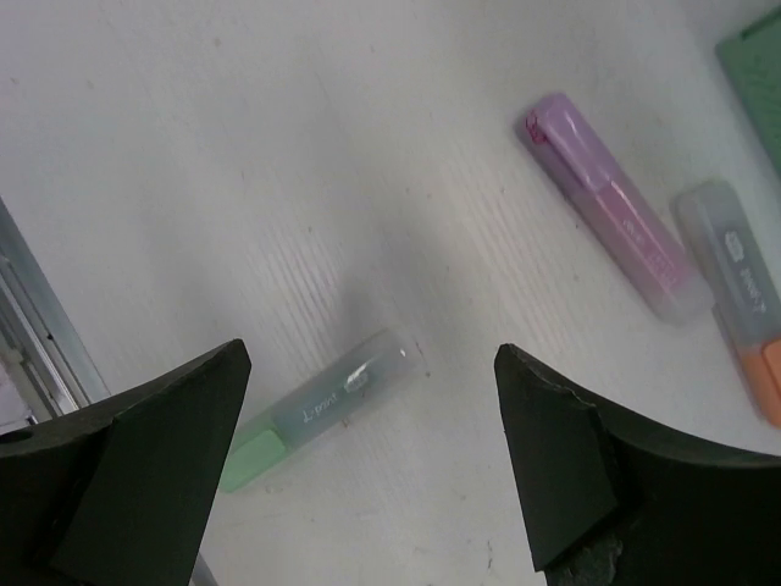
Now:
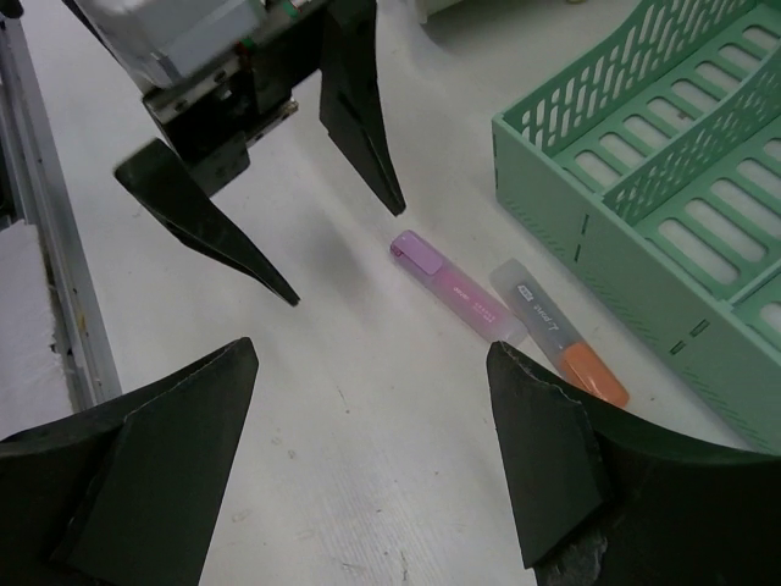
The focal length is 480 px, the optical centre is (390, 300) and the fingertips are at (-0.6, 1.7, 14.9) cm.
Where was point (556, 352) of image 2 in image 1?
[748, 344]
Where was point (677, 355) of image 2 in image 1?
out of view
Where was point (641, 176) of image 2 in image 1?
out of view
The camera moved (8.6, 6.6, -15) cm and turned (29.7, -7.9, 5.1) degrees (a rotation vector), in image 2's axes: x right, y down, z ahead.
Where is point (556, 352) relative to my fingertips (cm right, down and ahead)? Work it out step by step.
Same point in image 1: (748, 344)
Lens distortion: small
With the camera's turn undone = (748, 344) rotated by (-29.7, 7.9, -5.1) degrees = (976, 613)
Parallax in x = 976 - 556 = 420 px
Pixels from centre = 976 - 390 = 586 px
Depth = (focal length * move right - pixels from centre * move ahead) / parallax = (480 * 8.6 - 586 * (-15)) / 420 = (4128 - (-8790)) / 420 = 12918 / 420 = 30.8 cm
Right of the camera = (x - centre x) * depth / focal length = (556 - 390) * 30.8 / 480 = 10.7 cm
Down from the camera = (y - centre y) * depth / focal length = (352 - 300) * 30.8 / 480 = 3.3 cm
From the fingertips = (right, down, depth) - fingertips = (10.7, 3.3, 30.8) - (-0.6, 1.7, 14.9) = (11.3, 1.6, 15.9) cm
Between the fingers? no
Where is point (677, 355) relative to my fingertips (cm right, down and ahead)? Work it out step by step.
Same point in image 1: out of view, so can't triangulate
Depth by eye: about 27.3 cm
Right of the camera: about 16.5 cm
Down from the camera: about 3.2 cm
From the fingertips = (right, down, depth) - fingertips = (16.5, 3.2, 27.3) - (-0.6, 1.7, 14.9) = (17.1, 1.5, 12.4) cm
Between the fingers? no
